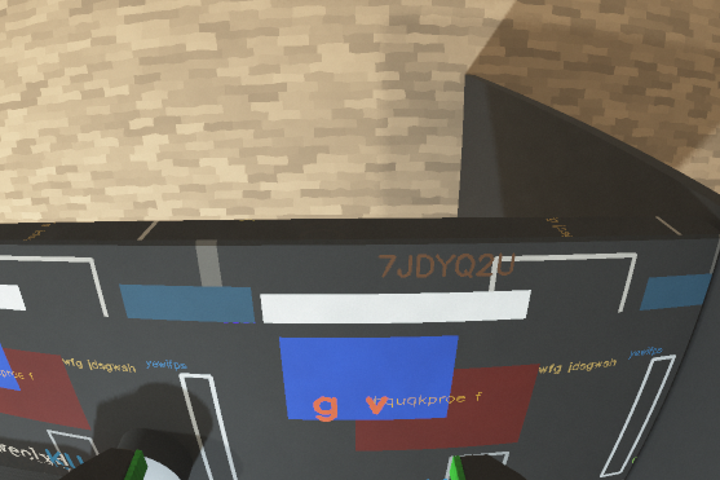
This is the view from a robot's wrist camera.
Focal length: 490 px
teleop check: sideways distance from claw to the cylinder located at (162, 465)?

9.8 cm to the left or so.

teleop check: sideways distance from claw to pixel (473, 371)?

8.7 cm to the right or so.

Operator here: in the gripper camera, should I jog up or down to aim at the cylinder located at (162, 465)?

Needs to go down.

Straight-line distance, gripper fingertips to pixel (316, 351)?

My estimate: 15.0 cm.

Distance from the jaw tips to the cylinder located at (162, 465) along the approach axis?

11.6 cm more.

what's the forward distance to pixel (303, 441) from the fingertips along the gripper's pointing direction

Still 13.7 cm.

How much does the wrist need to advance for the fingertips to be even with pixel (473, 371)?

About 13.2 cm.

